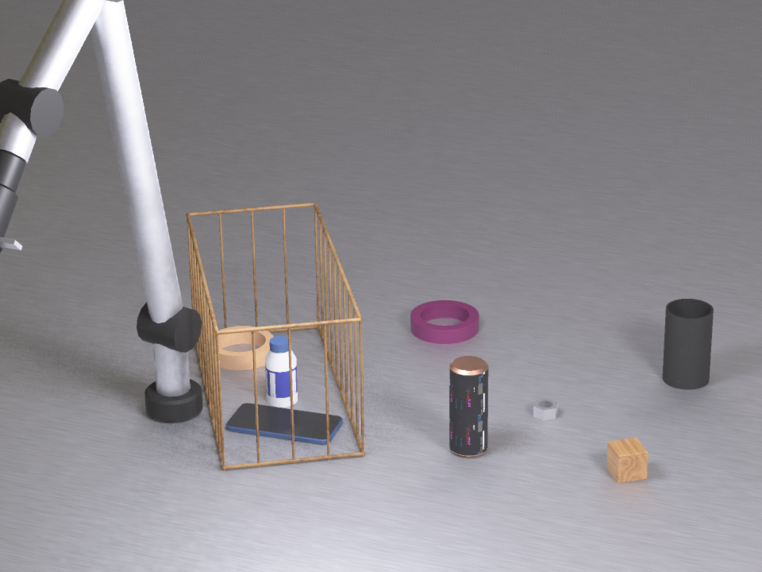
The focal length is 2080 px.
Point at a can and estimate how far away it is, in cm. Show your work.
Location: (468, 406)
Opposite edges: (468, 356), (468, 457)
Span in pixels = 457 - 356 = 101 px
Real span ≈ 14.1 cm
Depth = focal length * real span / span in pixels = 2080 * 14.1 / 101 = 290.4 cm
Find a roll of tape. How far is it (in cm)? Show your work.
Location: (444, 331)
Opposite edges: (410, 322), (478, 322)
Span in pixels = 478 - 410 = 68 px
Real span ≈ 10.4 cm
Depth = focal length * real span / span in pixels = 2080 * 10.4 / 68 = 318.1 cm
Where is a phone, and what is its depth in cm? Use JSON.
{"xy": [281, 423], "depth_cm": 294.1}
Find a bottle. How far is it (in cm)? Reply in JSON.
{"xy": [280, 373], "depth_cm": 298.0}
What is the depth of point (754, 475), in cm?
280.9
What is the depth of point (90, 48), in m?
4.496
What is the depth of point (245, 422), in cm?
294.6
